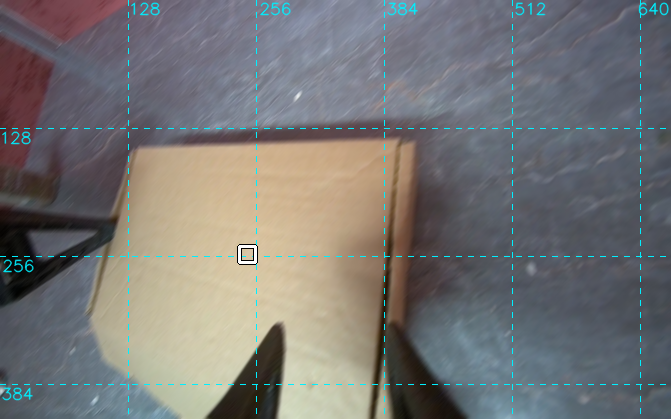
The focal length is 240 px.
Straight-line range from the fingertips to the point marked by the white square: 91 millimeters.
